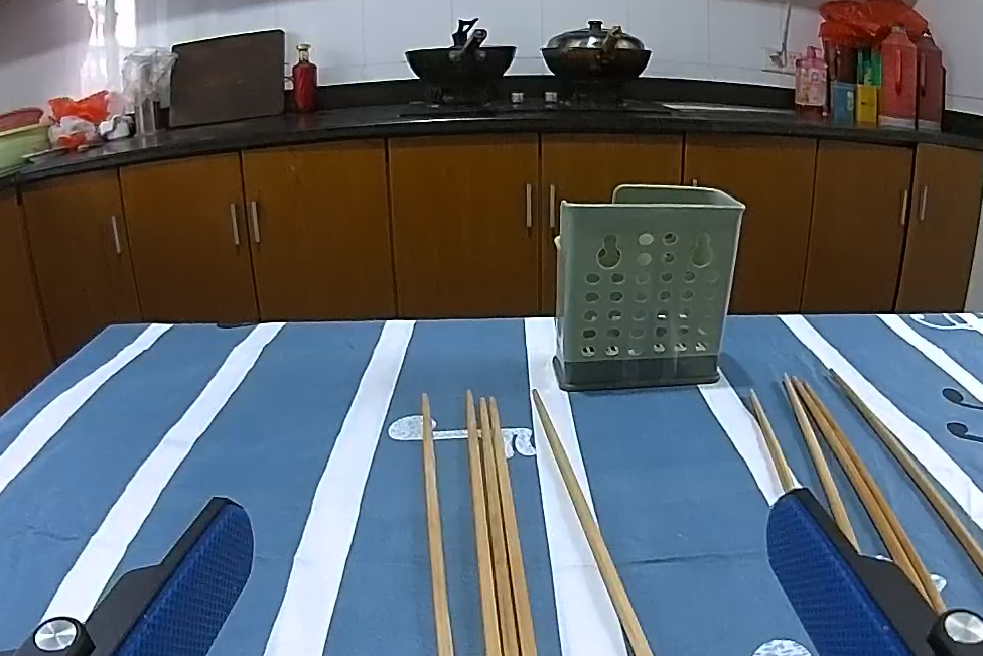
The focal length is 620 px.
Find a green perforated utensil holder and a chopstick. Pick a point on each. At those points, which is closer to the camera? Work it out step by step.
Green perforated utensil holder: pixel (644, 264), depth ≈ 43.2 cm
Chopstick: pixel (560, 455), depth ≈ 38.2 cm
Depths: 38.2 < 43.2
Answer: chopstick
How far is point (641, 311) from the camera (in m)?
0.45
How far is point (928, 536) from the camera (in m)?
0.28
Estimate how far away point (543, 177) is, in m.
1.53
